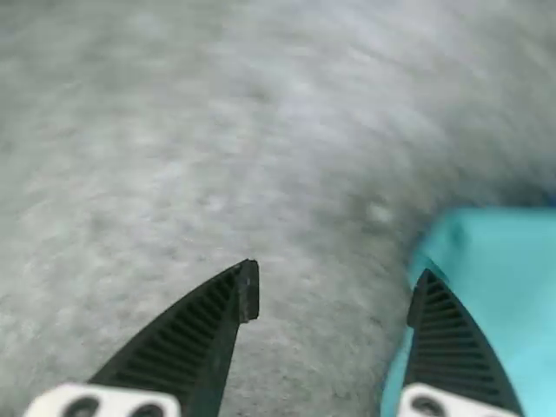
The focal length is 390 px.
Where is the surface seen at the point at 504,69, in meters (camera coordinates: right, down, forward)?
(0.085, -0.054, 0.152)

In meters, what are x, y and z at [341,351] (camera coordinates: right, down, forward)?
(0.026, 0.068, 0.187)

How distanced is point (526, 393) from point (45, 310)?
0.204 metres

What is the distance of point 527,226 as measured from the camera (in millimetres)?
141

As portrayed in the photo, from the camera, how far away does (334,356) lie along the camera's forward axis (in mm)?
187

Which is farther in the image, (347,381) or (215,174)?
(347,381)

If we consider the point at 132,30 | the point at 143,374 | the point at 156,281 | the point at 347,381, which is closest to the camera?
the point at 143,374

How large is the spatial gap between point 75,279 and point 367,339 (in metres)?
0.133

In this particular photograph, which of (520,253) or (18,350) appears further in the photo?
(18,350)

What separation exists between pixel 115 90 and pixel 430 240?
0.442ft

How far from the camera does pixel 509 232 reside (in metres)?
0.141

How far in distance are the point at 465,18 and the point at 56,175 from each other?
166 mm

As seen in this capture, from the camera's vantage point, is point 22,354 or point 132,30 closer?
point 132,30

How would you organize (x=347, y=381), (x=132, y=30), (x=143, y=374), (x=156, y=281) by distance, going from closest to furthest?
(x=143, y=374) < (x=132, y=30) < (x=156, y=281) < (x=347, y=381)

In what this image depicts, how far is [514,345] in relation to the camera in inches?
5.99

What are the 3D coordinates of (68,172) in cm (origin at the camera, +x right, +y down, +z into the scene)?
(-8.5, -1.4, 15.3)

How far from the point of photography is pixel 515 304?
14.6 cm

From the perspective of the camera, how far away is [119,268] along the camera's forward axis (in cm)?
16.7

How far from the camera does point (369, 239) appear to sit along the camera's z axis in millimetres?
170

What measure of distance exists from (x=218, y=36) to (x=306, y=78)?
0.035 m

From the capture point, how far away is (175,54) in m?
0.143

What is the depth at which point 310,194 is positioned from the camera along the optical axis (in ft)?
0.533

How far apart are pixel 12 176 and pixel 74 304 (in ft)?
0.192
